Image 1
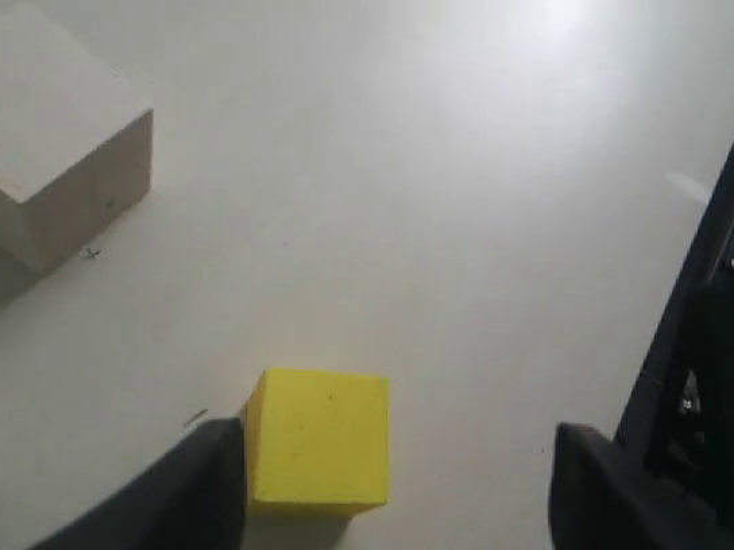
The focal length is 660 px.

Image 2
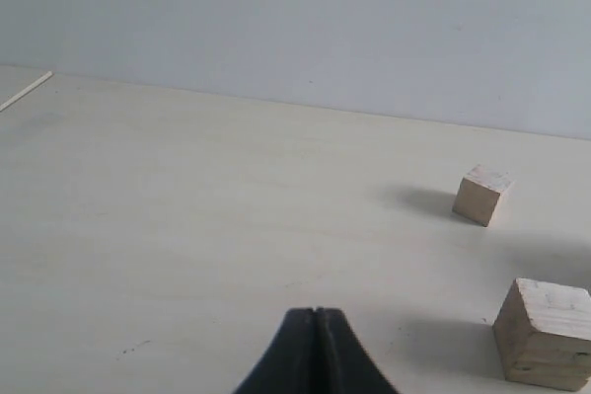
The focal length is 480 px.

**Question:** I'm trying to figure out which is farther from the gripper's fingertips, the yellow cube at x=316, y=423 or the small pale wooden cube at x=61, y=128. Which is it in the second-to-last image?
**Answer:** the small pale wooden cube

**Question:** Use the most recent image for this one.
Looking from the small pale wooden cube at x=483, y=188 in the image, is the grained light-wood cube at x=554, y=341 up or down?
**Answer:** down

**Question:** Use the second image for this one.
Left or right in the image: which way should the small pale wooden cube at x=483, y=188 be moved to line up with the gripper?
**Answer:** left

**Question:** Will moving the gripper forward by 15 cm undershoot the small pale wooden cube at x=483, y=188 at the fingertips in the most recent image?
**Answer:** yes

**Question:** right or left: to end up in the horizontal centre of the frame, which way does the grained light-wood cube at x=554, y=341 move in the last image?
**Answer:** left

